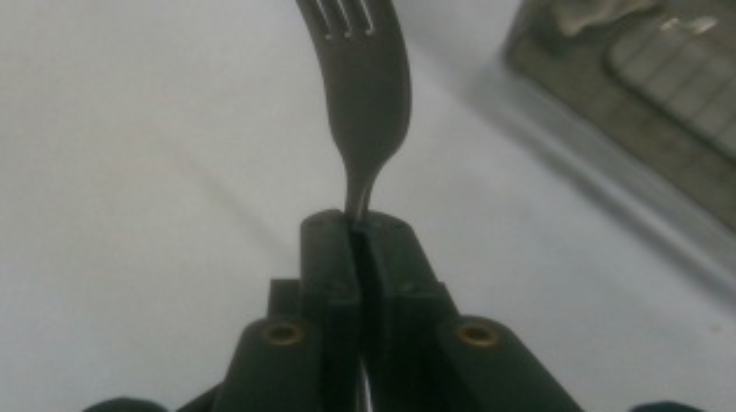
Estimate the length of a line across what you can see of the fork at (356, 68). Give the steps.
Real size ≈ 1.5 cm
Edges: (325, 77), (404, 55)
Apparent size = √((404 - 325)² + (77 - 55)²) = 82 px
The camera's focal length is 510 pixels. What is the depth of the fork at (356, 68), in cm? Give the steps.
Depth = focal length · real size / apparent size = 510 · 1.5 / 82 = 9.3 cm
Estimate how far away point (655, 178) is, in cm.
18.2
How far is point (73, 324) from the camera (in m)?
0.19
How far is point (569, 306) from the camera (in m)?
0.18
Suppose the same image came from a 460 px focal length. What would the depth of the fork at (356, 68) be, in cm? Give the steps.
Depth = focal length · real size / apparent size = 460 · 1.5 / 82 = 8.4 cm
